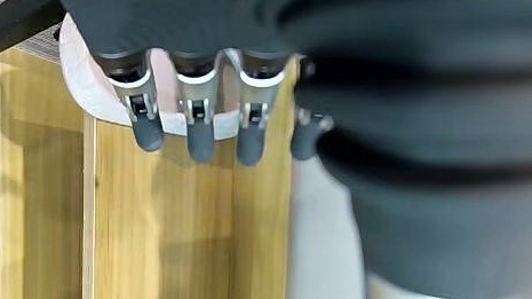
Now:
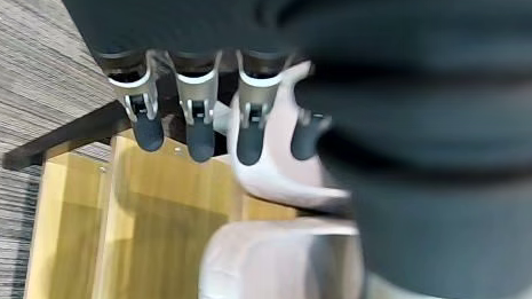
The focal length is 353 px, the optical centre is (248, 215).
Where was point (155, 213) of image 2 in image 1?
[48, 142]
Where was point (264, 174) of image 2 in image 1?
[106, 101]
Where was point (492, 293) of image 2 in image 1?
on the gripper
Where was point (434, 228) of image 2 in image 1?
on the gripper
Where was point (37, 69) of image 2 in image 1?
out of view
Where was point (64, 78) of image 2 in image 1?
out of view
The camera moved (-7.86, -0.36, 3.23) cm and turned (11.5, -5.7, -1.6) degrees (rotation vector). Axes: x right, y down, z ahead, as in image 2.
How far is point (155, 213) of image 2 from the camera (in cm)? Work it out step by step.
Match in image 1: (48, 142)
Lens distortion: small
With the camera's turn undone = (48, 142) rotated by (-11.5, 5.7, 1.6) degrees = (97, 211)
Parallax in x = 97 - 155 = -58 px
Pixels from centre = 97 - 248 = -151 px
Depth = (focal length * move right - pixels from centre * move ahead) / parallax = (353 * (-7.86) - (-151) * 3.23) / (-58) = (-2774.58 - (-487.73)) / (-58) = -2286.85 / (-58) = 39.4 cm
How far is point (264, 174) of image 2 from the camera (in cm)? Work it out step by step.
Match in image 1: (106, 101)
Lens distortion: small
With the camera's turn undone = (106, 101) rotated by (-11.5, 5.7, 1.6) degrees = (152, 175)
Parallax in x = 152 - 264 = -112 px
Pixels from centre = 152 - 248 = -96 px
Depth = (focal length * move right - pixels from centre * move ahead) / parallax = (353 * (-7.86) - (-96) * 3.23) / (-112) = (-2774.58 - (-310.08)) / (-112) = -2464.5 / (-112) = 22.0 cm
